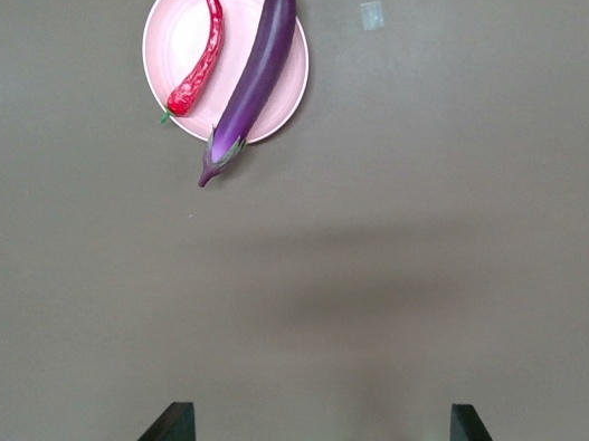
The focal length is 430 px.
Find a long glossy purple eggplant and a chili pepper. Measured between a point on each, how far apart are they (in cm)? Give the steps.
Long glossy purple eggplant: pixel (277, 20), depth ≈ 46.9 cm
Chili pepper: pixel (188, 90), depth ≈ 51.0 cm
Difference in the image plane ≈ 12.9 cm
Depth difference = 51.0 − 46.9 = 4.1 cm
Distance = √(difference in the image plane² + depth difference²) = √(12.9² + 4.1²) = 13.5 cm
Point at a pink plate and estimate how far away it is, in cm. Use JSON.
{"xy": [178, 18], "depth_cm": 51.2}
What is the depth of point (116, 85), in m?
0.54
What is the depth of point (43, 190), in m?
0.58
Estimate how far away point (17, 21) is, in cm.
52.3
